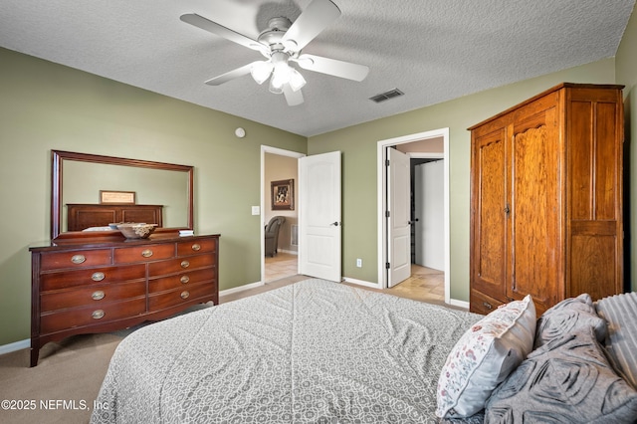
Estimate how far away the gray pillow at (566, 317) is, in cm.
91.9
